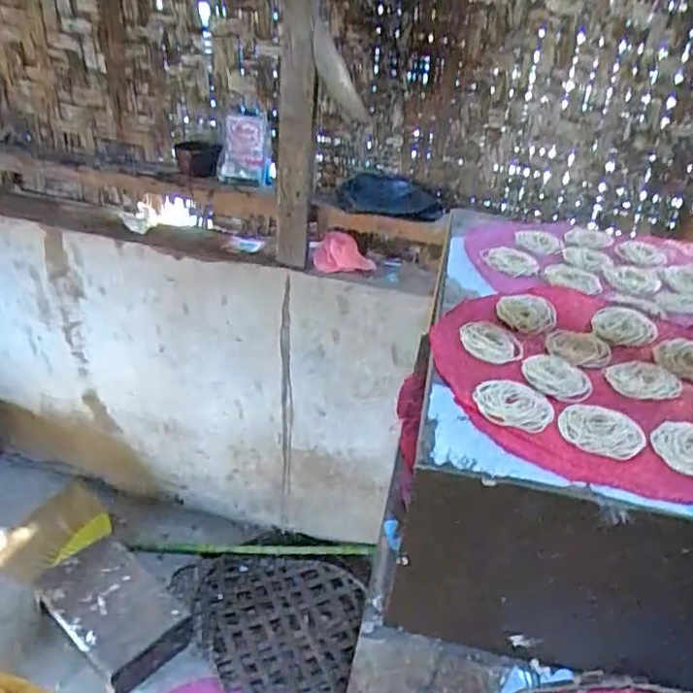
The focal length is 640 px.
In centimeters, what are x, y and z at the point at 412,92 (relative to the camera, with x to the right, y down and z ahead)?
(11.9, -46.2, 116.5)

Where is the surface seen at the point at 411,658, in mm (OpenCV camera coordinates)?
(65, 315, 646)

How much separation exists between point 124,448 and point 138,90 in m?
0.884

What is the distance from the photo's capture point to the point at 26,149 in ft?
4.610

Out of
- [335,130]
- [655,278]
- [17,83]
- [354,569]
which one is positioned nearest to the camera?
[655,278]

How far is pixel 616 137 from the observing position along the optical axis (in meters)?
1.132

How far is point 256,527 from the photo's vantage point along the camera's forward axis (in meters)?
1.708

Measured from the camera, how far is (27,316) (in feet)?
4.808

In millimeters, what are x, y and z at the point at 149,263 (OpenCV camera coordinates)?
(-408, -172, 1331)

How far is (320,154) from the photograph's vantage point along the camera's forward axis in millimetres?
1254

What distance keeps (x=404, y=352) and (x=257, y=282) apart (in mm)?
334

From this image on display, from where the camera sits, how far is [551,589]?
0.590m

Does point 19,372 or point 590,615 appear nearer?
point 590,615

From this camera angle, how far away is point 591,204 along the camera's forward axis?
1.188 metres

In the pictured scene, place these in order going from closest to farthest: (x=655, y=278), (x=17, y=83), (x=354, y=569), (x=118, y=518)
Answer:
(x=655, y=278), (x=17, y=83), (x=354, y=569), (x=118, y=518)

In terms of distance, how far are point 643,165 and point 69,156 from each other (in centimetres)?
115.1

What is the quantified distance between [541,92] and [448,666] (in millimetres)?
941

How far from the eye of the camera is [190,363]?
146.8cm

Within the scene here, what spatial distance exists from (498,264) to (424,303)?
0.397 meters

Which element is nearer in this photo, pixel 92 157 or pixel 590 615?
pixel 590 615

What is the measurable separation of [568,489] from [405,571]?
0.635 ft

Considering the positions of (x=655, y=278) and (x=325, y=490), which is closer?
(x=655, y=278)

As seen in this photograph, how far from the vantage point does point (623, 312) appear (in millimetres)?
768
